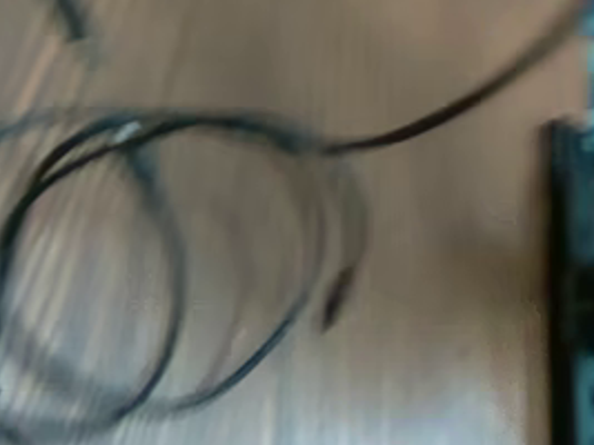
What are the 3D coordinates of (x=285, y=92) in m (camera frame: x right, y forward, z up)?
(-0.006, 0.439, 0.080)

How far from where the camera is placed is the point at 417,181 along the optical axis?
0.473 meters

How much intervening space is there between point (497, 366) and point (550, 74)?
25.6 cm

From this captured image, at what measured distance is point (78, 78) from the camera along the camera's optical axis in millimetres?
376

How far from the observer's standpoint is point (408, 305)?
44.3 cm

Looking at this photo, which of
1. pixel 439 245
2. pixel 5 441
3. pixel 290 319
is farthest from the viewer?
pixel 439 245

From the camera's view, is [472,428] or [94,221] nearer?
[94,221]

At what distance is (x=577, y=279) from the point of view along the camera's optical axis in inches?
19.17

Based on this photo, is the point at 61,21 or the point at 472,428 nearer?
the point at 61,21

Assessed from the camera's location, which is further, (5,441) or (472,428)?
(472,428)

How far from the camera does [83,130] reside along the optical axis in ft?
1.214

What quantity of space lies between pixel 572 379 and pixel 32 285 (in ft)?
1.088

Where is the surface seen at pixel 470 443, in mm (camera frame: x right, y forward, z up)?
(104, 439, -131)

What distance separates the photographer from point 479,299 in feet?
1.551

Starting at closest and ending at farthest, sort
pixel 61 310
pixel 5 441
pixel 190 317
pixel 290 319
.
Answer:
pixel 5 441
pixel 61 310
pixel 190 317
pixel 290 319

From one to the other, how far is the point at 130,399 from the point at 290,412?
8.5 centimetres

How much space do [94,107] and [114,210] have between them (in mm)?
55

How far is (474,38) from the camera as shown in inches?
21.41

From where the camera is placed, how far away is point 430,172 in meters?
0.481

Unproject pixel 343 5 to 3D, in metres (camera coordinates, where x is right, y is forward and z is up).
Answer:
(0.032, 0.483, 0.149)

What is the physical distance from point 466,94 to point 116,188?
272 millimetres

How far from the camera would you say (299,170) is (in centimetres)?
43.0

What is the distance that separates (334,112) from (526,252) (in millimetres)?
173
